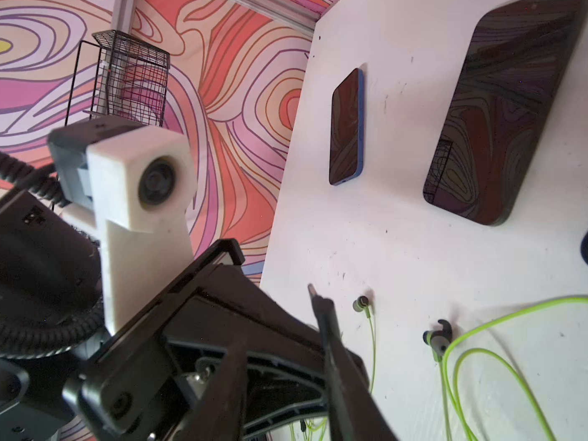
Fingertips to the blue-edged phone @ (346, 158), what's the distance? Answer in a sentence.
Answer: The blue-edged phone @ (346, 158) lies roughly 31.2 centimeters from the fingertips.
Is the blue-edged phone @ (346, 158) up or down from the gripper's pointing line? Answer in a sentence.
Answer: For pointing at the blue-edged phone @ (346, 158), the required vertical shift in gripper coordinates is down.
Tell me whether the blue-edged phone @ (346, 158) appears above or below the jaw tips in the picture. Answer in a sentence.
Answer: In the picture, the blue-edged phone @ (346, 158) is above the jaw tips.
